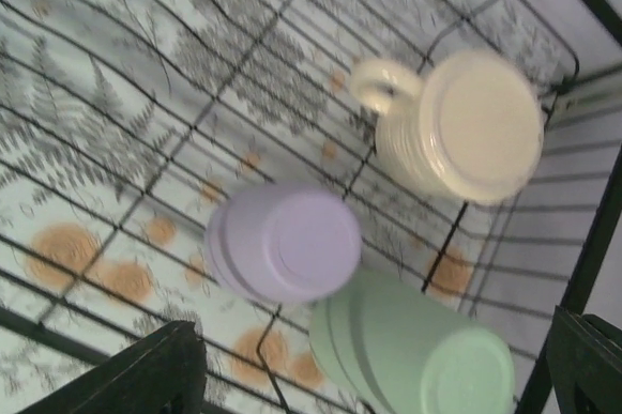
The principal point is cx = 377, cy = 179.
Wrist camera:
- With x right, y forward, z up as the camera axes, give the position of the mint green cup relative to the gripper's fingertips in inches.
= 0.7, 5.4, -2.2
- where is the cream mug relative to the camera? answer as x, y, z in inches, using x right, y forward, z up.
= 2.2, 11.7, 1.3
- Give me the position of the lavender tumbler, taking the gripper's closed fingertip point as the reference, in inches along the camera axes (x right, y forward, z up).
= -1.8, 4.9, 0.1
